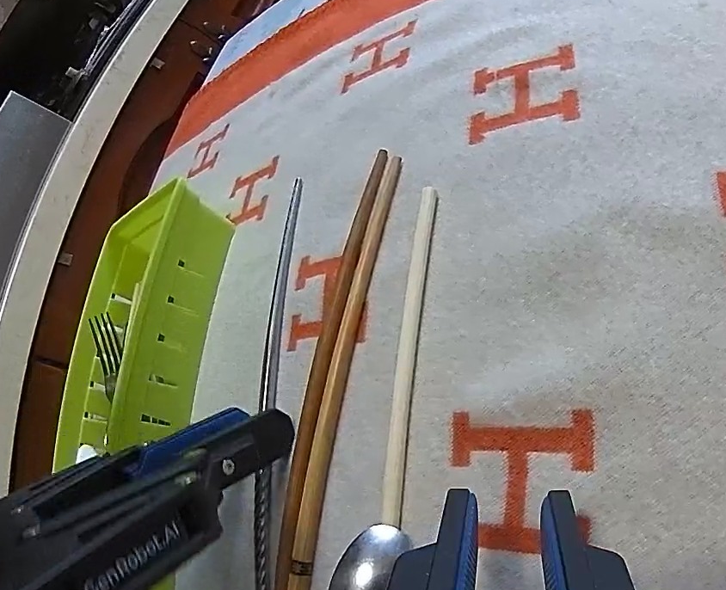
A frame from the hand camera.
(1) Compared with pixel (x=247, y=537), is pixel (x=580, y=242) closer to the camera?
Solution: Yes
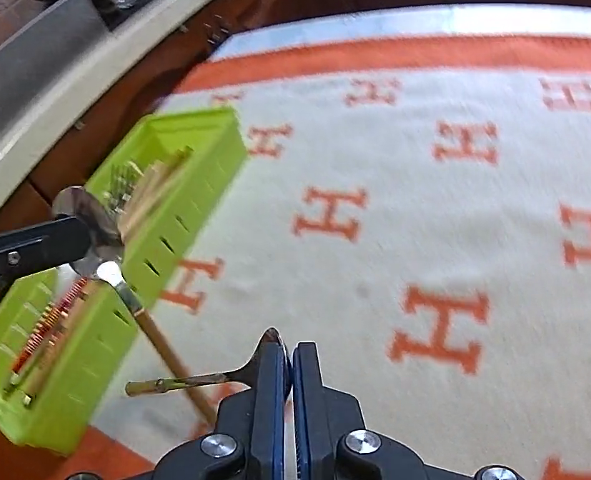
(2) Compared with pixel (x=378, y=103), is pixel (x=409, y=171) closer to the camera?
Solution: Yes
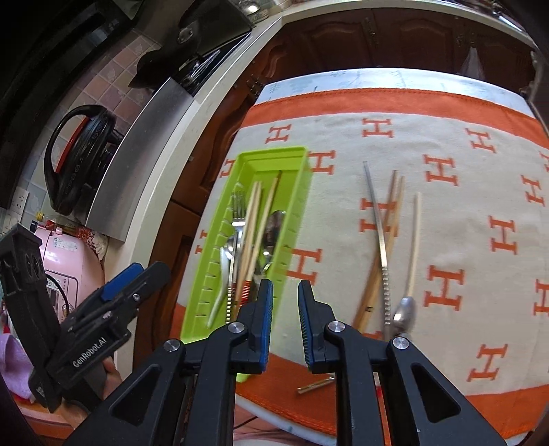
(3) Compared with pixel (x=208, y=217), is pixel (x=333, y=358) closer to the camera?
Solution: Yes
